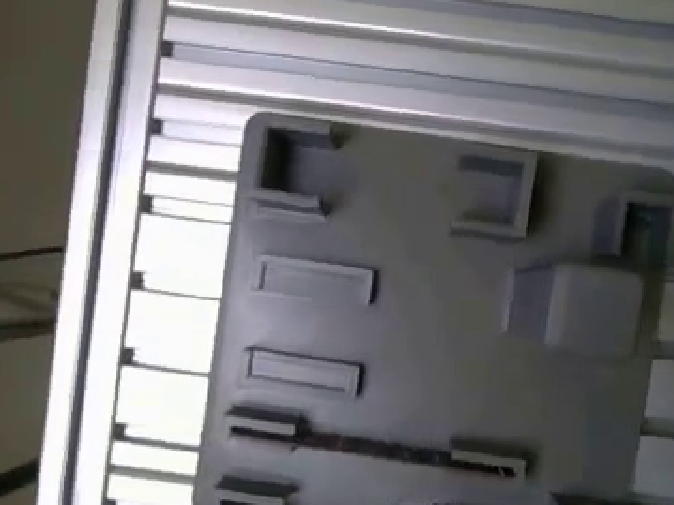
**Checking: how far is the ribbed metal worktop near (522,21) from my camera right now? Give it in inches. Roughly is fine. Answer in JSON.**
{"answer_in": 15}

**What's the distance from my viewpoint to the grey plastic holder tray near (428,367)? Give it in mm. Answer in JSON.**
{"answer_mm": 364}

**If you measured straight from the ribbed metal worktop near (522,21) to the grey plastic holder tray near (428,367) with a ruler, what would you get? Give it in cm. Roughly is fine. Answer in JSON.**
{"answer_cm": 18}

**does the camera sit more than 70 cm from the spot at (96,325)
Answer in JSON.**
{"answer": false}

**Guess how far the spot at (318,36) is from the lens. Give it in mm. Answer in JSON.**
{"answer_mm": 383}

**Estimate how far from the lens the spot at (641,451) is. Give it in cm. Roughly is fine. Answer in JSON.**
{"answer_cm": 36}

